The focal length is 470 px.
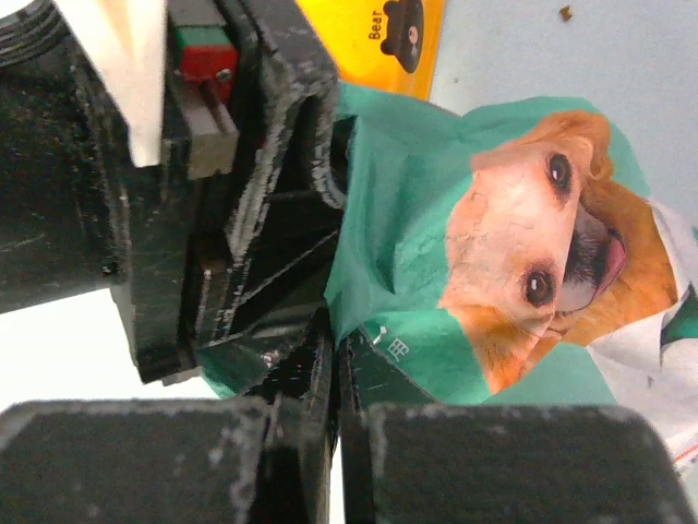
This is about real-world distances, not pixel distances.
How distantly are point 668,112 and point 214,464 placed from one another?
45.5cm

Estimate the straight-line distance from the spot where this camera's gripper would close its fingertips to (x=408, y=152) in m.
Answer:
0.058

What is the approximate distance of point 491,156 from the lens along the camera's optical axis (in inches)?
5.77

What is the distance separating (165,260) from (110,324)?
0.337 metres

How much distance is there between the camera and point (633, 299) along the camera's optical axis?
174 millimetres

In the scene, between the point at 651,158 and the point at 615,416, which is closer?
the point at 615,416

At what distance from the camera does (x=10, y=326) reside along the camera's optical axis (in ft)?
1.239

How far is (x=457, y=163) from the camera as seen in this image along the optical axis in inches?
5.66

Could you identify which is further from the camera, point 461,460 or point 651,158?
point 651,158

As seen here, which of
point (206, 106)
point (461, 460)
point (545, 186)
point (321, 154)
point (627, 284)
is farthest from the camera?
point (627, 284)

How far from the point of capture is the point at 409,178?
14.4 cm

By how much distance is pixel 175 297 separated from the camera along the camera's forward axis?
3.99 inches

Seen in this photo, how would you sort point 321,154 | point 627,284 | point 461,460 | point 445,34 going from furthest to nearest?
point 445,34 > point 627,284 > point 321,154 > point 461,460

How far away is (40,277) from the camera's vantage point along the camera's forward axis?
8.7 centimetres

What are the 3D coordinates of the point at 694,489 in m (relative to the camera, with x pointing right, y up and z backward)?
(0.292, -0.193, -0.401)

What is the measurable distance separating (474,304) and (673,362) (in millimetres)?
100

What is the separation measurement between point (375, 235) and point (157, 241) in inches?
2.65

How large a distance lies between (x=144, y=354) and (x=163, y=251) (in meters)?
0.039

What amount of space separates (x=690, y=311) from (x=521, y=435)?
0.636 feet

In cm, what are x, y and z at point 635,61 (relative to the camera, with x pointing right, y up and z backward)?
(22.6, 15.9, -37.4)

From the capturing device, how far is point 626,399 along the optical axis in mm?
174

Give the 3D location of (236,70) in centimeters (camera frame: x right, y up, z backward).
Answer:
(-1.7, 2.8, -6.9)

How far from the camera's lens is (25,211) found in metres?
0.078

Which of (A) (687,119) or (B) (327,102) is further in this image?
(A) (687,119)

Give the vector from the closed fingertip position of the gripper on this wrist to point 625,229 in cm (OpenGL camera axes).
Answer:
(10.5, 3.0, -2.2)

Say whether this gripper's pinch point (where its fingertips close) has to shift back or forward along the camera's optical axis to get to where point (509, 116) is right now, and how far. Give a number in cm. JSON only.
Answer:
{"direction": "forward", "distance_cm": 1.9}

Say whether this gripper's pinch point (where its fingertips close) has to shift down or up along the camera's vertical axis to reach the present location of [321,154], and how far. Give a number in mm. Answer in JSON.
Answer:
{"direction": "up", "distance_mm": 39}
